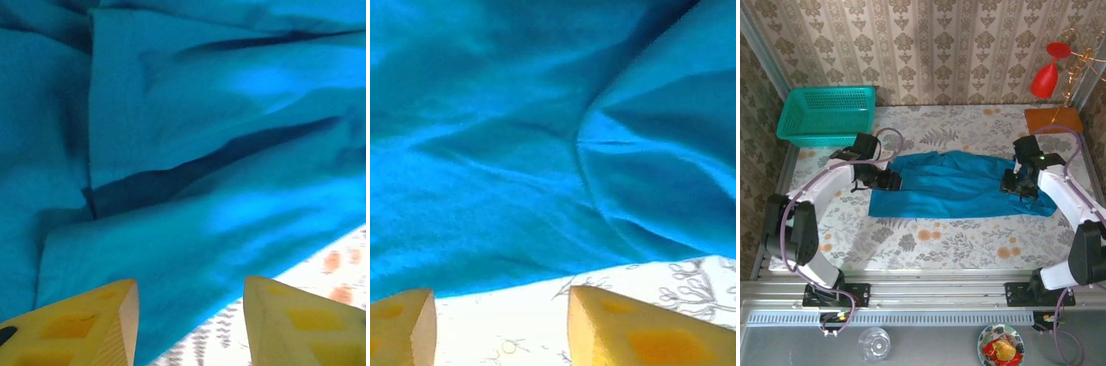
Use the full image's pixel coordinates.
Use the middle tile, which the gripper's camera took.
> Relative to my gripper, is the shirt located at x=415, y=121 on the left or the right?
Left.
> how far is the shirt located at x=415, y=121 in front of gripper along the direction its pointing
3.8in.
